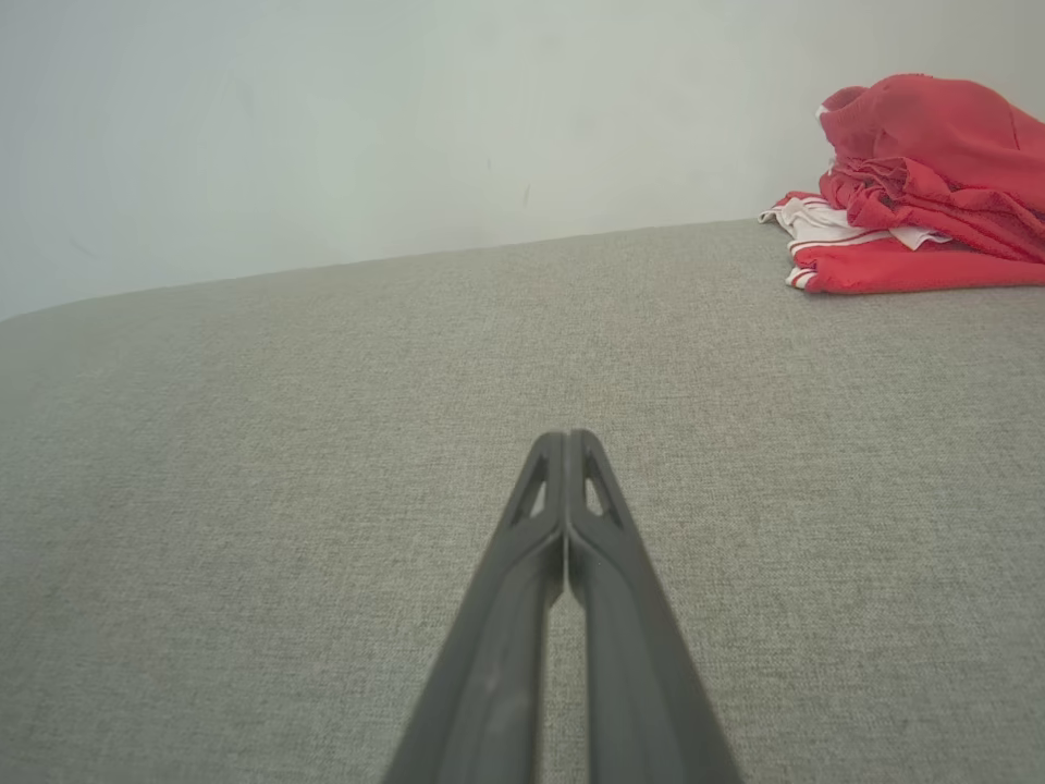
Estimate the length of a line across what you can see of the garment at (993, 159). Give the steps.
Actual size: about 10.8 cm
Opposite edges: (993, 90), (995, 286)
Size in pixels = sqrt((995 - 993)^2 + (286 - 90)^2) = 196 px
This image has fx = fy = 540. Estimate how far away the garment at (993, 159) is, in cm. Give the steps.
Depth = focal length * actual size / size in pixels = 540 * 10.8 / 196 = 29.8 cm
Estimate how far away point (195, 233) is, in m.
0.63
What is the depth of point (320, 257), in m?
0.64
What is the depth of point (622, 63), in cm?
51.6
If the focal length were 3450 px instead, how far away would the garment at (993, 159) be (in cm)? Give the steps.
Depth = focal length * actual size / size in pixels = 3450 * 10.8 / 196 = 190.1 cm
